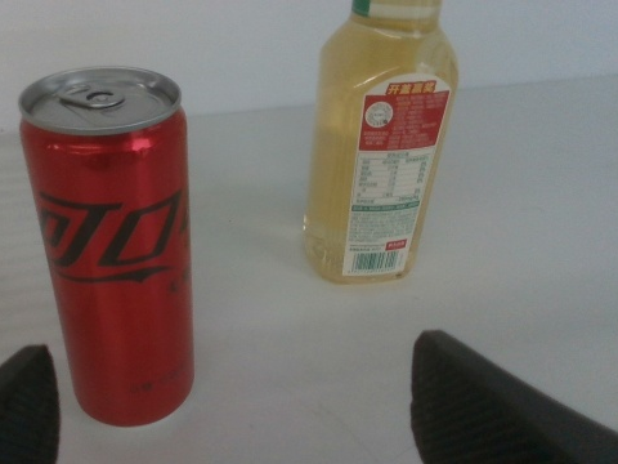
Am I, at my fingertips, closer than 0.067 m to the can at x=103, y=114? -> no
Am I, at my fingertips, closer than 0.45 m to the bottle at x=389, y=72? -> yes
